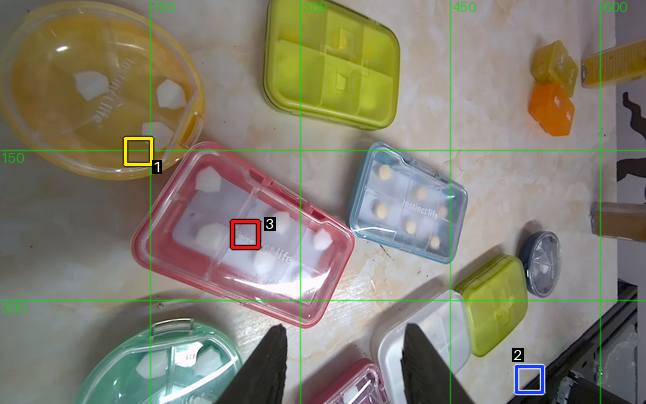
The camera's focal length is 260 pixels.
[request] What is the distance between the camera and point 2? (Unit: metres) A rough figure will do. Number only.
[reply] 0.32
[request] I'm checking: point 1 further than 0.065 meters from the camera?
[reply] yes
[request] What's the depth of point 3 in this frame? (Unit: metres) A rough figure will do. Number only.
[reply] 0.15
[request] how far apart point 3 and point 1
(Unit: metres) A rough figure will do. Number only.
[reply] 0.07
